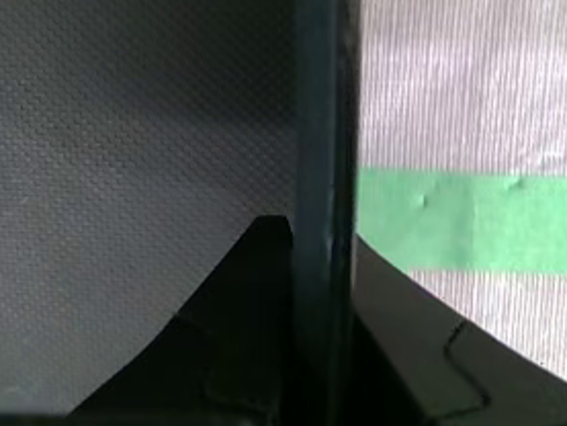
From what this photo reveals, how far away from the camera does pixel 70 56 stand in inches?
5.64

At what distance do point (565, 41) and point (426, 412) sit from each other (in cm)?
10.1

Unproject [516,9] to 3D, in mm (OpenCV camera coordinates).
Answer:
(42, -37, 140)

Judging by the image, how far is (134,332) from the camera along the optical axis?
0.533 ft

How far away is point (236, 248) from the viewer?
0.310 feet

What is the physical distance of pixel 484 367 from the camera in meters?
0.068

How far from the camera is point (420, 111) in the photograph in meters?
0.147

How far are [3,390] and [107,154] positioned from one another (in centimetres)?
6.0

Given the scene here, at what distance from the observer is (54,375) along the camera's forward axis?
0.169 metres

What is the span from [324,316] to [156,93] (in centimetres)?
8.2

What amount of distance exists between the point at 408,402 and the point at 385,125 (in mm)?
90

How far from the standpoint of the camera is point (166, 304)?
0.159m

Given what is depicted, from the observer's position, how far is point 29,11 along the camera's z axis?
141mm

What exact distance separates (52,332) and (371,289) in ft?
0.332

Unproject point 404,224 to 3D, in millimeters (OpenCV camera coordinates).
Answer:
(23, 2, 154)

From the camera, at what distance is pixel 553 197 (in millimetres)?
151

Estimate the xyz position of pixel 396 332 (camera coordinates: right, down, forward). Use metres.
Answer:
(0.010, 0.010, 0.073)
